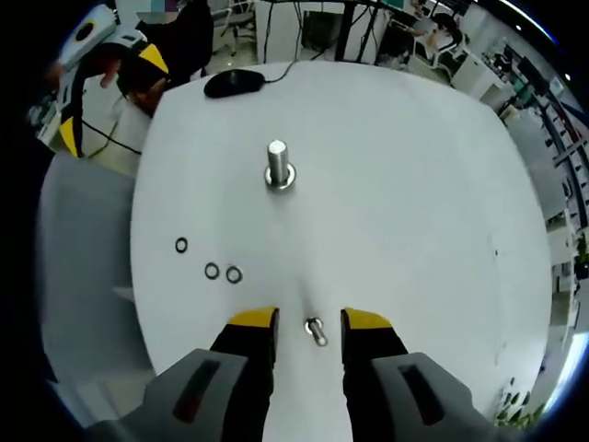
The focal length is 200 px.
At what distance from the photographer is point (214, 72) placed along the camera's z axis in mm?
1376

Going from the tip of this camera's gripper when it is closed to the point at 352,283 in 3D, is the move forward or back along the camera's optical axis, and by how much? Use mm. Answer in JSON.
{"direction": "forward", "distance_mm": 78}

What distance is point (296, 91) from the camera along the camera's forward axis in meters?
0.281

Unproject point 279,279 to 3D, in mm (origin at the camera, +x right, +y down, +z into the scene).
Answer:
(-23, 57, 201)

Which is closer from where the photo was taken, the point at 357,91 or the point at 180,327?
the point at 180,327

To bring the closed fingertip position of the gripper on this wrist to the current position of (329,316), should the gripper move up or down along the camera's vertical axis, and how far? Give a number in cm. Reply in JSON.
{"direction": "down", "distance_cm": 3.6}

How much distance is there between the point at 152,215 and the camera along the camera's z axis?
21.0cm

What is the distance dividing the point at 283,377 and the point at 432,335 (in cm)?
19.7

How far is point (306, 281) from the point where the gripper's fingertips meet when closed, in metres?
0.076

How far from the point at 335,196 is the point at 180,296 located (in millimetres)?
221

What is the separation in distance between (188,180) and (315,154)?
0.174m

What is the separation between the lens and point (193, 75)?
1.888ft

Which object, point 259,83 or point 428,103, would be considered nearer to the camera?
point 259,83

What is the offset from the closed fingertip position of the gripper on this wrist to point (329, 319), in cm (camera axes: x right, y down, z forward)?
(2.7, 4.0, 6.6)

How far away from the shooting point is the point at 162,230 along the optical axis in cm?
20.6

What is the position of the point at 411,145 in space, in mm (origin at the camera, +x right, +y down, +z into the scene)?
(182, -132, 265)

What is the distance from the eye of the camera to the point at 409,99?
0.999 ft

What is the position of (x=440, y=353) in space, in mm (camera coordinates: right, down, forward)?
(199, 182, 179)

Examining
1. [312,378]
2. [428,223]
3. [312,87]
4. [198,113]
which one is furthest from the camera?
[312,87]

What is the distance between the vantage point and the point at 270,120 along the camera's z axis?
0.258 m

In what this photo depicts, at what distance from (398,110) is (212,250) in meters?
0.384

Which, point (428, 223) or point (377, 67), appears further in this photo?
point (377, 67)

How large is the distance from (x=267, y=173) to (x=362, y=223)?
0.409 ft

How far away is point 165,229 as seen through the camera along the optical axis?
0.676 feet

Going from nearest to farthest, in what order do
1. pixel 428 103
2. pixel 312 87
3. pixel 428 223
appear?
pixel 428 223
pixel 312 87
pixel 428 103

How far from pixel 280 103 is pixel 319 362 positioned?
36.3 centimetres

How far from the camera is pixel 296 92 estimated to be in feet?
0.918
